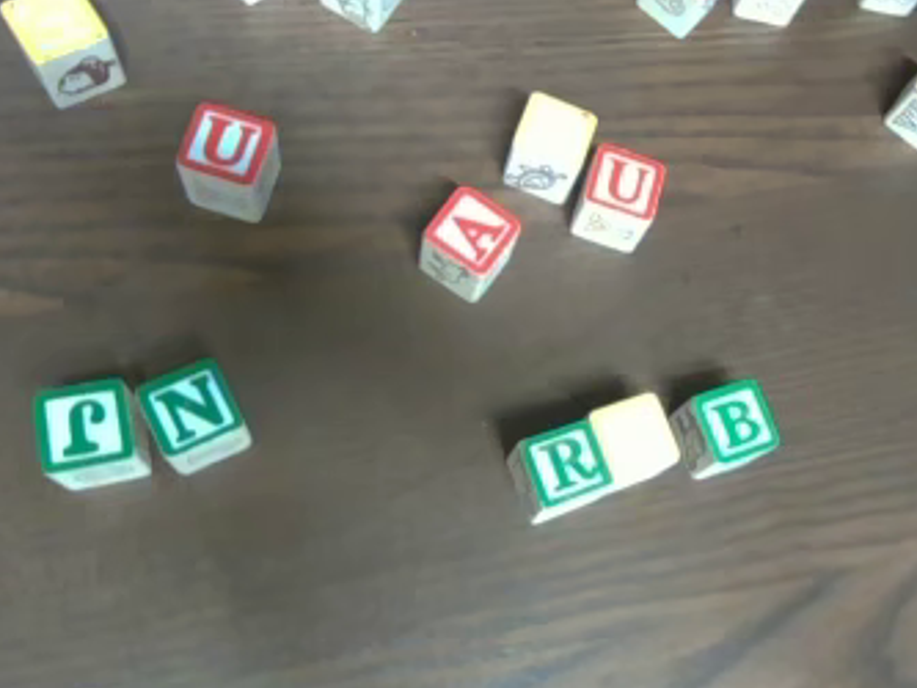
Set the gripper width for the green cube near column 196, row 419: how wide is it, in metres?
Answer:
0.029 metres
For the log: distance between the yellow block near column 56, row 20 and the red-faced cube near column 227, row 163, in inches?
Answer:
3.4 inches
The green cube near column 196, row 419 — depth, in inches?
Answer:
12.4 inches
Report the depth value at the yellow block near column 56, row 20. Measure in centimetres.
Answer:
34.1 centimetres
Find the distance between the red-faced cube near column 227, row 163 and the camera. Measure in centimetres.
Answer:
34.1 centimetres
